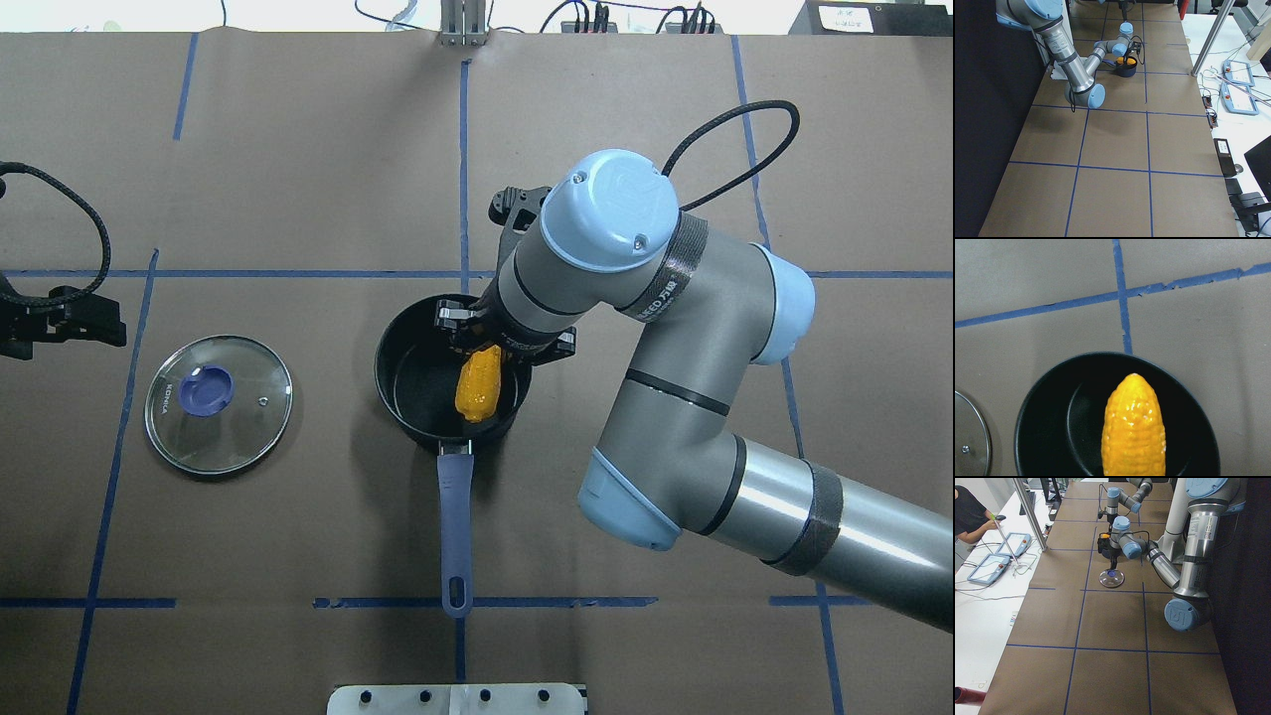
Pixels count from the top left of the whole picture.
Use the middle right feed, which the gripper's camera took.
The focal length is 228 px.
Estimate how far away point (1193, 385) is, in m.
0.25
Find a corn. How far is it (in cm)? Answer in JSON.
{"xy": [1134, 428], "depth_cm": 16.0}
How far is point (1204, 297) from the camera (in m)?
0.25
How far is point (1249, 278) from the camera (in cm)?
23.6
